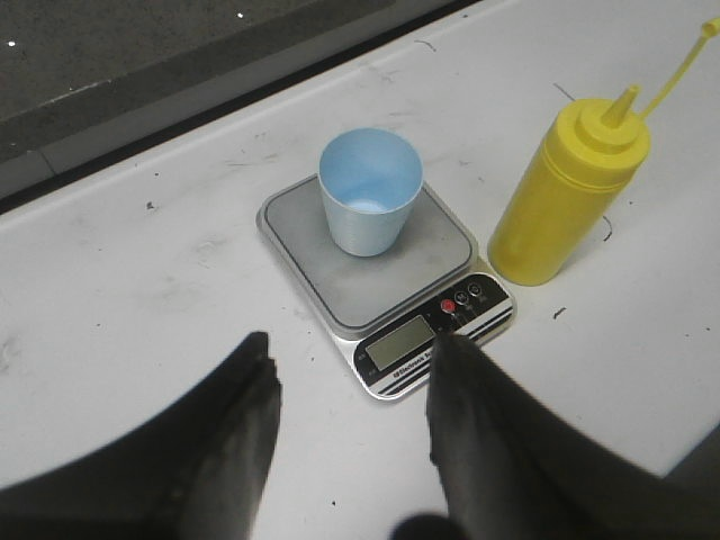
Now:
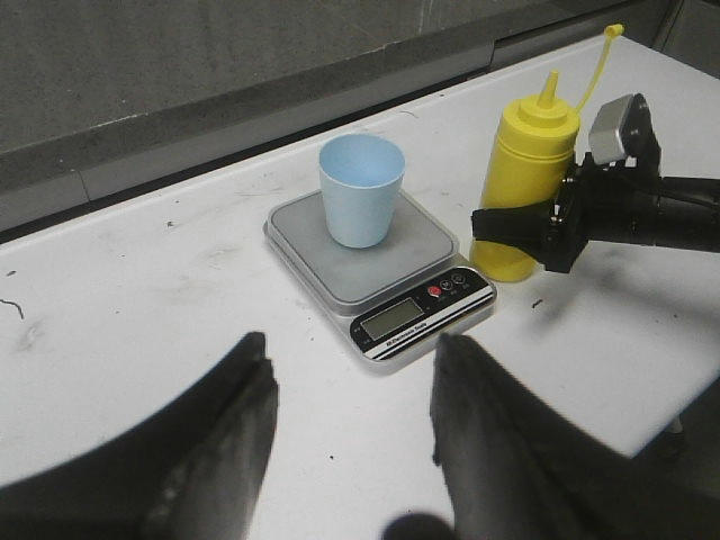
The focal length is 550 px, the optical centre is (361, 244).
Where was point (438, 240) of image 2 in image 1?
[455, 243]
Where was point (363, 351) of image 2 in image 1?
[369, 385]
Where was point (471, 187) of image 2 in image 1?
[496, 153]
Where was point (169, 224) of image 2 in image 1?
[149, 206]
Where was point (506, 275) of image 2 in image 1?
[528, 276]
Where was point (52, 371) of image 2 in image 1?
[33, 400]
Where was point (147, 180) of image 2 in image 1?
[120, 147]
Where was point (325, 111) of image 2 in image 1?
[326, 49]
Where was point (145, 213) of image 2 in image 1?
[121, 190]
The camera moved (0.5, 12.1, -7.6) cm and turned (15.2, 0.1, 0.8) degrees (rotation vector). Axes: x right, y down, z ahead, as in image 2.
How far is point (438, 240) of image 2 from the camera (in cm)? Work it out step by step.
Match in image 1: (455, 243)
Lens distortion: small
With the camera's turn undone = (455, 243) rotated by (-15.2, -0.1, -0.8) degrees = (458, 391)
Shift in y = 391 - 240 = 151 px
Pixels from centre = 391 - 244 = 147 px
Depth = (focal length * move down - pixels from centre * move ahead) / shift = (550 * 12.1 - 147 * (-7.6)) / 151 = (6655 - (-1117.2)) / 151 = 7772.2 / 151 = 51.5 cm
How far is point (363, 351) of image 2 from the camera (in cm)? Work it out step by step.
Match in image 1: (369, 385)
Lens distortion: small
With the camera's turn undone = (369, 385) rotated by (-15.2, -0.1, -0.8) degrees = (372, 556)
Shift in y = 556 - 351 = 205 px
Pixels from centre = 556 - 244 = 312 px
Depth = (focal length * move down - pixels from centre * move ahead) / shift = (550 * 12.1 - 312 * (-7.6)) / 205 = (6655 - (-2371.2)) / 205 = 9026.2 / 205 = 44.0 cm
